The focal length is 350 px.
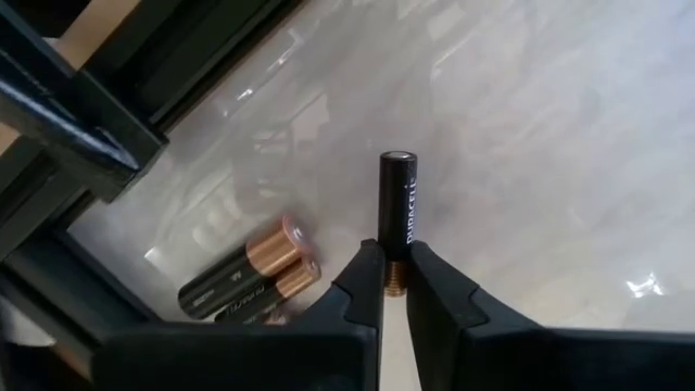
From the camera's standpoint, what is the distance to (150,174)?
0.117 meters

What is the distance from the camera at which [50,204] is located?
102mm

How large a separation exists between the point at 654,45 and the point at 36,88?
160mm

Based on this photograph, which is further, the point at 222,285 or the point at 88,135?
the point at 222,285

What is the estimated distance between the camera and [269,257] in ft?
0.357

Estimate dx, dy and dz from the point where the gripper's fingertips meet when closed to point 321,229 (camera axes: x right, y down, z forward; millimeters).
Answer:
(-20, -9, 11)

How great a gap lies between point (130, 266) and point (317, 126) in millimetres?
88

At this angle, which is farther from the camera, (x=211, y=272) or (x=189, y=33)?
(x=211, y=272)

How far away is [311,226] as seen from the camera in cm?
12.1

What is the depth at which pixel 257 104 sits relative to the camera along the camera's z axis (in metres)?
0.108

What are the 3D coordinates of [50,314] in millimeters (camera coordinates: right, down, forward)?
(-100, 38, 116)

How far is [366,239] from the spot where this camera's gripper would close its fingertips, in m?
0.011

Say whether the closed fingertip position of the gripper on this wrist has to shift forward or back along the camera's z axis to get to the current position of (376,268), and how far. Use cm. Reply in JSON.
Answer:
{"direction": "back", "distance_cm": 2.5}

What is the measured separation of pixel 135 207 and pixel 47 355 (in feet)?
0.232

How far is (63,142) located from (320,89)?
6.7 centimetres

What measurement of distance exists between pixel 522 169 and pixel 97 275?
0.496 ft

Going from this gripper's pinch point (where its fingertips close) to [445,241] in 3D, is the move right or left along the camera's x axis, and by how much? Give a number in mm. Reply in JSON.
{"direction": "right", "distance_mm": 23}

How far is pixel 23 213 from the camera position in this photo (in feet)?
0.338

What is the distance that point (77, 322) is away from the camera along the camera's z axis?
117 mm

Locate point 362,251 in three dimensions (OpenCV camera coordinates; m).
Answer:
(0.003, 0.014, 0.098)

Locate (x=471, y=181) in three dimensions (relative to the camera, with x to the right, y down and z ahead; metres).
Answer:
(0.039, -0.006, 0.113)

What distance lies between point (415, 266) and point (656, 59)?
91 millimetres

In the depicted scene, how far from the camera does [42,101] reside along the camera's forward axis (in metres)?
0.081

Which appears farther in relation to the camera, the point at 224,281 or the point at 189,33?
the point at 224,281

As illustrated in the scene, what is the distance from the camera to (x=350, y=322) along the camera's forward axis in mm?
61
